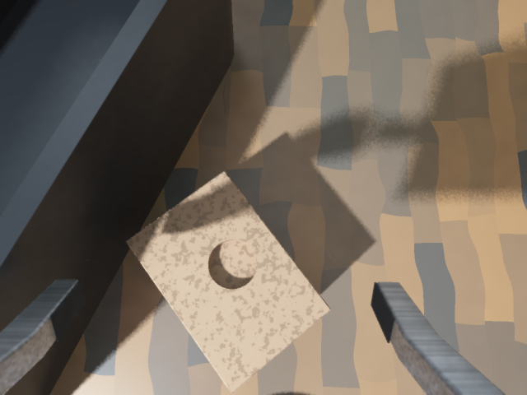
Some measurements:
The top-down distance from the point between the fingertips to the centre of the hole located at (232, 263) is 1.0 cm.
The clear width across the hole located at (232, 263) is 2.2 cm.
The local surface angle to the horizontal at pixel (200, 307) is 0°.
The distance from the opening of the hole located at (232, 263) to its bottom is 0.6 cm.
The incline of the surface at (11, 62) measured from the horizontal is 0°.
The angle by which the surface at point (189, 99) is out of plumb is 0°.
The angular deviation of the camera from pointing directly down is 12°.
